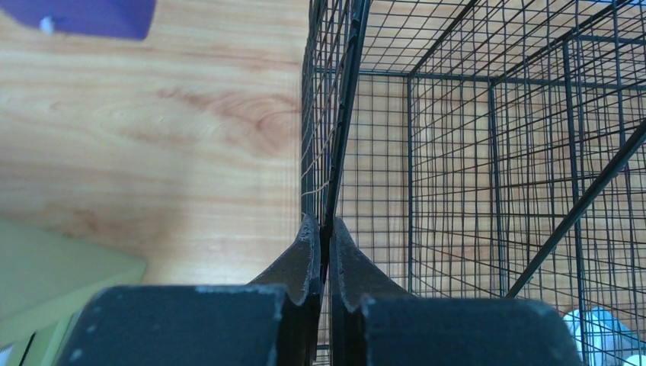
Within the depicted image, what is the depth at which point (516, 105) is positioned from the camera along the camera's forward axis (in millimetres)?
321

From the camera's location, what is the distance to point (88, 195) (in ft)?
0.88

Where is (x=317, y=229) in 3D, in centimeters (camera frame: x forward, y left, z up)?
(12.6, 0.4, -1.6)

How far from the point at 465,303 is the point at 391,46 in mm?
312

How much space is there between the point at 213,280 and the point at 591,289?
353 mm

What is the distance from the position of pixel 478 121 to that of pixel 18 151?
0.40 meters

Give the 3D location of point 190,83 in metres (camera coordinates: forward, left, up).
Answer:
(0.283, 0.120, 0.089)

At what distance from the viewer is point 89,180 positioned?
0.878 feet

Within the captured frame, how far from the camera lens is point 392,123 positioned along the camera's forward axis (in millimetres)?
303

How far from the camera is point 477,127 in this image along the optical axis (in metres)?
0.31

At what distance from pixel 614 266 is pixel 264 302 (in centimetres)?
41.2

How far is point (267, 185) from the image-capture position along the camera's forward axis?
0.28m

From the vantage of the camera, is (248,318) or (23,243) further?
(23,243)

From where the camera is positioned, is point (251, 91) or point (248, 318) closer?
point (248, 318)

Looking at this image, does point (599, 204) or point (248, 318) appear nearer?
point (248, 318)

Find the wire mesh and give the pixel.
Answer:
(457,152)

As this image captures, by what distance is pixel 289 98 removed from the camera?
11.52 inches

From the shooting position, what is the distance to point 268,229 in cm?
28.3
